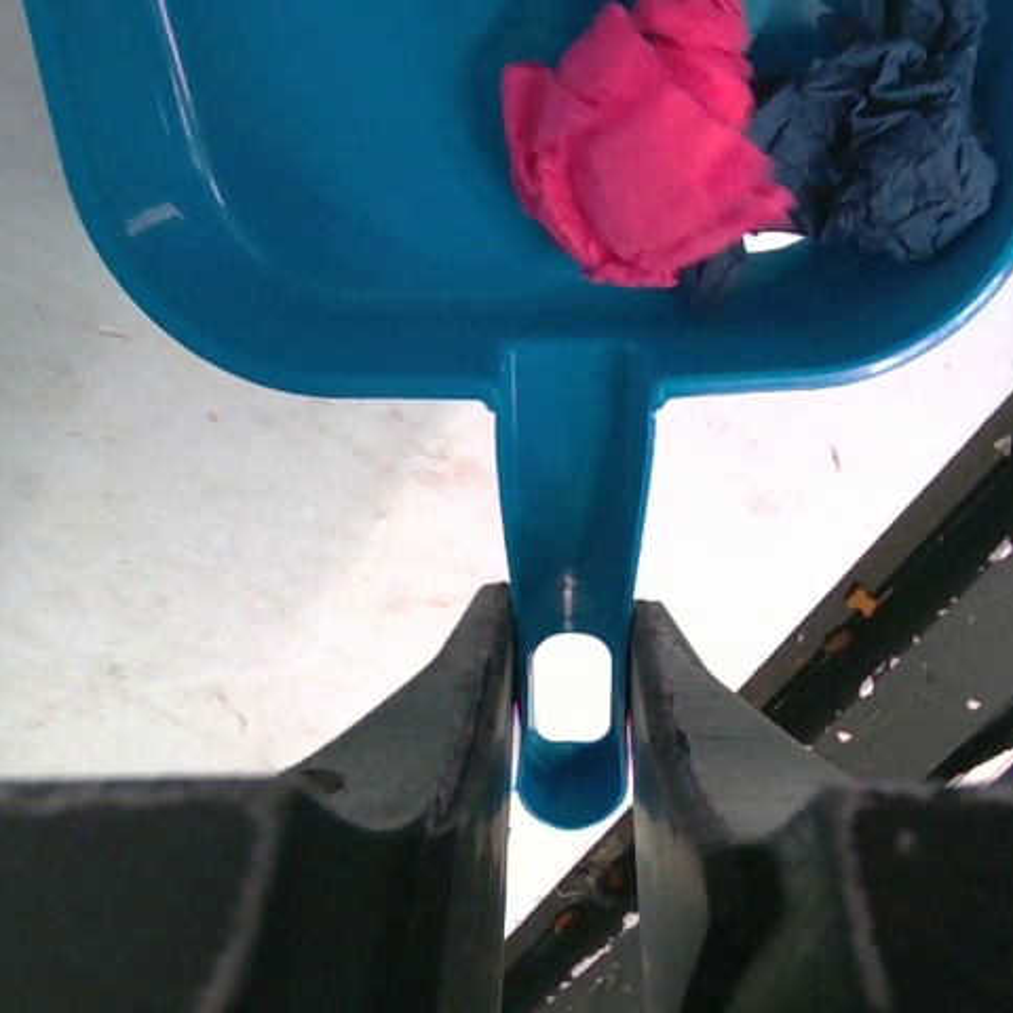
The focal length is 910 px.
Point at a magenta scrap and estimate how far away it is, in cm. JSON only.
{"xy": [644, 138], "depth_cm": 10.6}
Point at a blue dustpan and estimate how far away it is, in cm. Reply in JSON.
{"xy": [330, 190], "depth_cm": 12.1}
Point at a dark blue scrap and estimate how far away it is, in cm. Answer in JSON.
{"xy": [887, 117], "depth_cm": 10.8}
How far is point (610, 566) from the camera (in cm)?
12.7
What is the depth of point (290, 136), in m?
0.118
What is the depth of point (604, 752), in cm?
13.8
